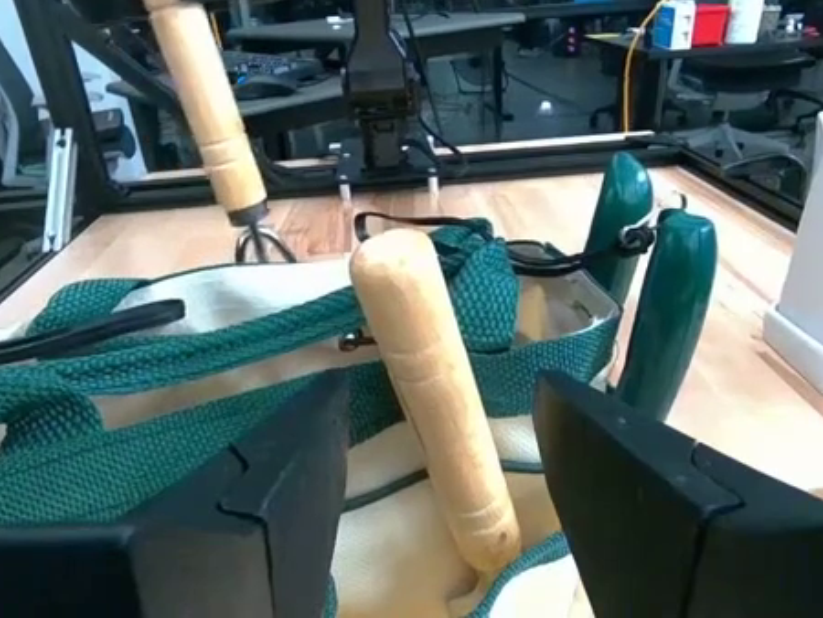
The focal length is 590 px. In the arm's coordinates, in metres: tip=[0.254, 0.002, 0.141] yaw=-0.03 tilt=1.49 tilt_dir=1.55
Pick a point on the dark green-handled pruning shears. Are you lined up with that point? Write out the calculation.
Dark green-handled pruning shears: at (659, 289)
Spot straight below the gripper: below the picture
Error right in the picture ≈ 0.051 m
Error up in the picture ≈ 0.033 m
Picture right, in the arm's axes = (cos(yaw), sin(yaw)) = (cos(-0.03), sin(-0.03)) = (1.000, -0.030)
Picture up, in the arm's axes = (-sin(yaw), cos(yaw)) = (0.030, 1.000)
Move = error right × picture right + error up × picture up = 0.051 × (1.000, -0.030) + 0.033 × (0.030, 1.000) = (0.052, 0.031) m
Target = tip + move = (0.254, 0.002) + (0.052, 0.031) = (0.306, 0.033) m
Length of the move = √(0.052² + 0.031²) = 0.061 m
Lined up (within 0.02 m)? 0.061 ≥ 0.02, so no
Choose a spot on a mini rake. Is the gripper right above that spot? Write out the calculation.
Mini rake: at (213, 95)
Spot straight below the gripper: below the picture
Error right in the picture ≈ -0.064 m
Error up in the picture ≈ 0.102 m
Picture right, in the arm's axes = (cos(yaw), sin(yaw)) = (cos(-0.03), sin(-0.03)) = (1.000, -0.030)
Picture up, in the arm's axes = (-sin(yaw), cos(yaw)) = (0.030, 1.000)
Move = error right × picture right + error up × picture up = -0.064 × (1.000, -0.030) + 0.102 × (0.030, 1.000) = (-0.061, 0.104) m
Target = tip + move = (0.254, 0.002) + (-0.061, 0.104) = (0.193, 0.106) m
Length of the move = √((-0.061)² + 0.104²) = 0.121 m
Lined up (within 0.02 m)? 0.121 ≥ 0.02, so no
